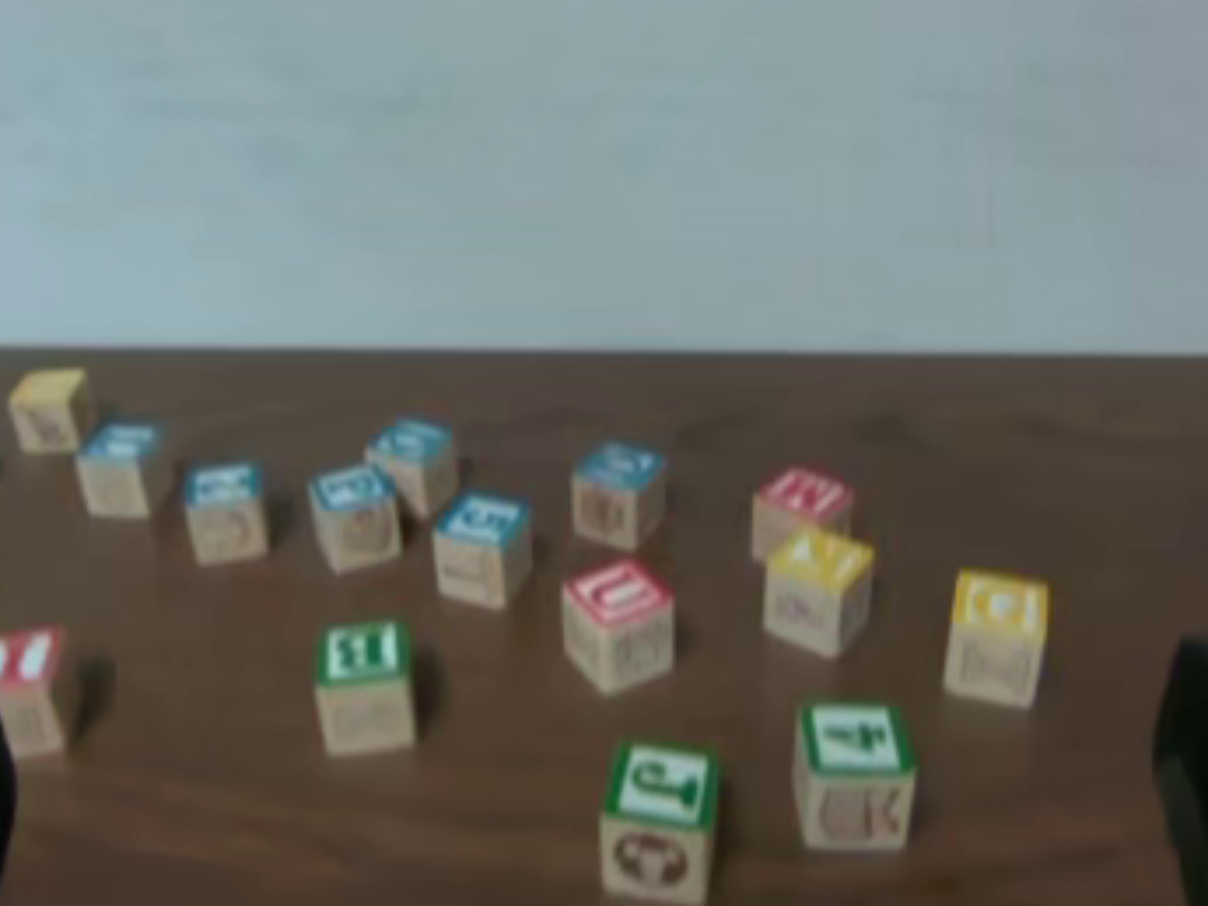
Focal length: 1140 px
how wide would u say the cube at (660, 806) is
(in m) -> 0.03 m.
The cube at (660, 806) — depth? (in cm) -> 32 cm.
